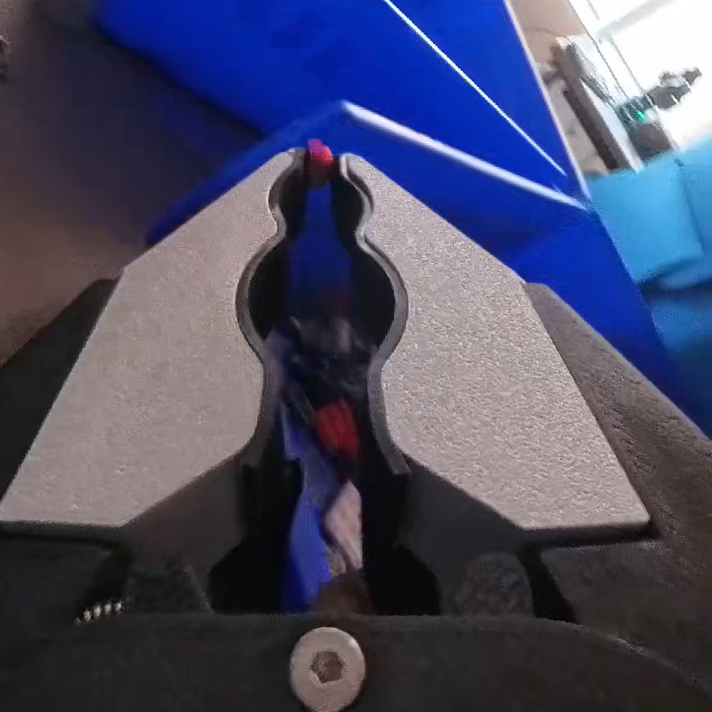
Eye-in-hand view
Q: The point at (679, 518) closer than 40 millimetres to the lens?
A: No.
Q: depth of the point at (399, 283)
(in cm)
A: 9.7 centimetres.
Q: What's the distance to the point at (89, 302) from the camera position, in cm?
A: 9.0 centimetres.
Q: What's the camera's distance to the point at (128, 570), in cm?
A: 6.6 centimetres.
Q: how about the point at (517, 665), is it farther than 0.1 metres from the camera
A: No.
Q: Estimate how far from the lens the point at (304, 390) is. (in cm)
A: 28.2 centimetres.
